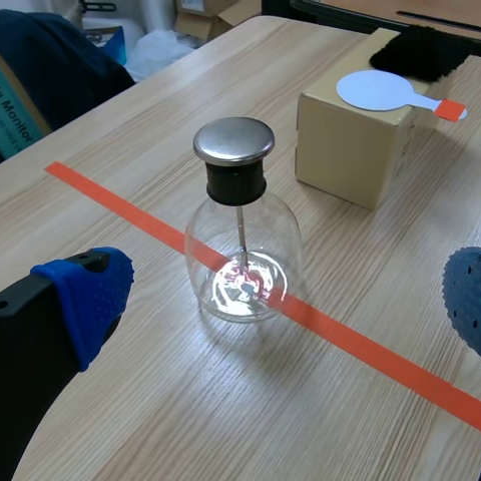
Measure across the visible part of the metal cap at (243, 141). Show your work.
Actual size ≈ 4.8 cm
Opposite edges: (193, 141), (274, 141)
Size in the image = 274 - 193 = 81 px
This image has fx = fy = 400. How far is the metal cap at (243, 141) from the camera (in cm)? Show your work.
Depth = focal length · actual size / size in the image = 400 · 4.8 / 81 = 23.7 cm
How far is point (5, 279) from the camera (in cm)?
37.5
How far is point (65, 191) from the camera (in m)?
0.45
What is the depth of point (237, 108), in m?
0.54
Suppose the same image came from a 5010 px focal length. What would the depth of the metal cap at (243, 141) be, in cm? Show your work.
Depth = focal length · actual size / size in the image = 5010 · 4.8 / 81 = 296.9 cm
